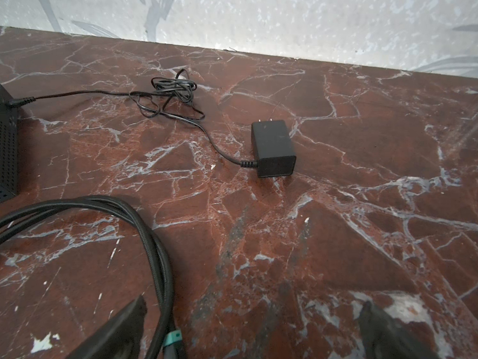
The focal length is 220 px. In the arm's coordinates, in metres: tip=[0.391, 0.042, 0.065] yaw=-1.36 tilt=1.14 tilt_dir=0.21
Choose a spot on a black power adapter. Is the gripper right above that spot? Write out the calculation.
Black power adapter: pixel (272, 146)
Spot straight below the gripper: (246, 330)
Offset right in the picture ≈ 0.024 m
Offset up in the picture ≈ 0.132 m
Picture right, in the arm's axes = (cos(yaw), sin(yaw)) = (cos(-1.36), sin(-1.36)) = (0.209, -0.978)
Picture up, in the arm's axes = (-sin(yaw), cos(yaw)) = (0.978, 0.209)
Move = offset right × picture right + offset up × picture up = 0.024 × (0.209, -0.978) + 0.132 × (0.978, 0.209) = (0.134, 0.004) m
New position = tip + move = (0.391, 0.042) + (0.134, 0.004) = (0.525, 0.046) m
Length of the move = √(0.134² + 0.004²) = 0.134 m
Lined up (within 0.02 m)? 0.134 ≥ 0.02, so no
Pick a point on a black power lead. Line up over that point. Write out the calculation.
Black power lead: pixel (178, 88)
Spot straight below the gripper: (246, 330)
Offset right in the picture ≈ -0.085 m
Offset up in the picture ≈ 0.243 m
Picture right, in the arm's axes = (cos(yaw), sin(yaw)) = (cos(-1.36), sin(-1.36)) = (0.209, -0.978)
Picture up, in the arm's axes = (-sin(yaw), cos(yaw)) = (0.978, 0.209)
Move = offset right × picture right + offset up × picture up = -0.085 × (0.209, -0.978) + 0.243 × (0.978, 0.209) = (0.220, 0.134) m
New position = tip + move = (0.391, 0.042) + (0.220, 0.134) = (0.611, 0.176) m
Length of the move = √(0.220² + 0.134²) = 0.258 m
Lined up before moving (within 0.02 m)? 0.258 ≥ 0.02, so no
